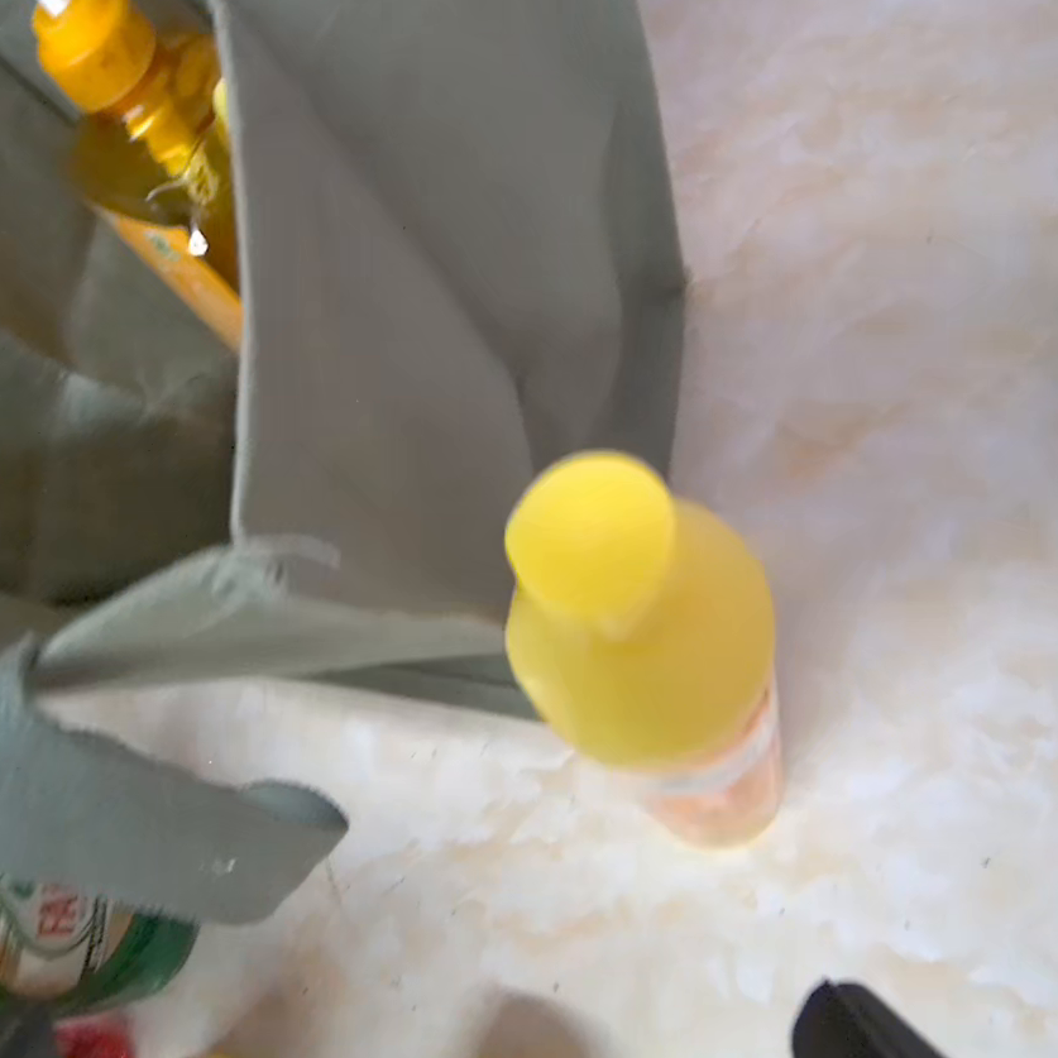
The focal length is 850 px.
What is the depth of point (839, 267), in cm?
39.3
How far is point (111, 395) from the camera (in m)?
0.378
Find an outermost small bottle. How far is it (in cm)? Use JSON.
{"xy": [642, 608], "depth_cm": 13.9}
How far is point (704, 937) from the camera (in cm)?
32.9
